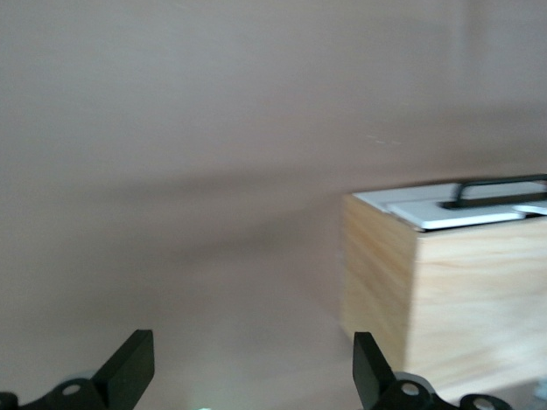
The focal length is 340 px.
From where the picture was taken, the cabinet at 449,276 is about 15 inches away.
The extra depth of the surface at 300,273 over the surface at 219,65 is 5 inches.
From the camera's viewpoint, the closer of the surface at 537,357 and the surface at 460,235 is the surface at 460,235.
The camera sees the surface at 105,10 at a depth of 16 inches.
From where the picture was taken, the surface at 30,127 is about 17 inches away.
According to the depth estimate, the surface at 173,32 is 17 inches from the camera.
